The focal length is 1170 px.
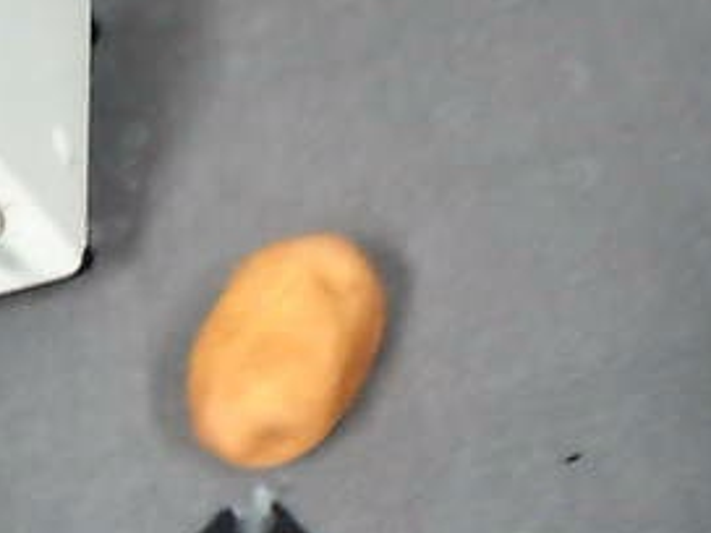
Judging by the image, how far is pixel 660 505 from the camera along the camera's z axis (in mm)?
391

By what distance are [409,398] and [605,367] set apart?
0.232 ft

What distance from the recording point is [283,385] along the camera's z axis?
0.40m

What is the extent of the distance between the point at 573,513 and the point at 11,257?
233 mm

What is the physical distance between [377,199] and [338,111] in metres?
0.05

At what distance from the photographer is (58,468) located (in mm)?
455

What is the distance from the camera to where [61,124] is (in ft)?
1.57

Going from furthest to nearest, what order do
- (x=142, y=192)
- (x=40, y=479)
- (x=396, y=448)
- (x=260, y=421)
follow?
1. (x=142, y=192)
2. (x=40, y=479)
3. (x=396, y=448)
4. (x=260, y=421)

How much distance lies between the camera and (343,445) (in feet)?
1.42

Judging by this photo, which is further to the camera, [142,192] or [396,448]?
[142,192]

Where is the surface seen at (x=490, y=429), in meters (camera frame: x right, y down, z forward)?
(0.048, 0.058, 0.421)

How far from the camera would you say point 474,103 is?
506 millimetres

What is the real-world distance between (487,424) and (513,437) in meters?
0.01

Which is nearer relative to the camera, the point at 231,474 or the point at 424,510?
the point at 424,510

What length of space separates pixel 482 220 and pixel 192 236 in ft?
0.41

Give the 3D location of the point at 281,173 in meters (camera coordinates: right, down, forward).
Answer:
(-0.032, -0.040, 0.512)

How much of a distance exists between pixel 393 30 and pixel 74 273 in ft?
0.59

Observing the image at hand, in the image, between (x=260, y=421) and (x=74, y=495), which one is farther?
(x=74, y=495)

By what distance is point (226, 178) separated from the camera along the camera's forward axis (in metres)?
0.52

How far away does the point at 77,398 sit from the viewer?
473 mm

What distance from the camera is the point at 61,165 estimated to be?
0.47 m

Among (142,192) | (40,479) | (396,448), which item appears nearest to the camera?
(396,448)

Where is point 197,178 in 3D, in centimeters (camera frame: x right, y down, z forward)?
(-7.0, -3.9, 52.2)
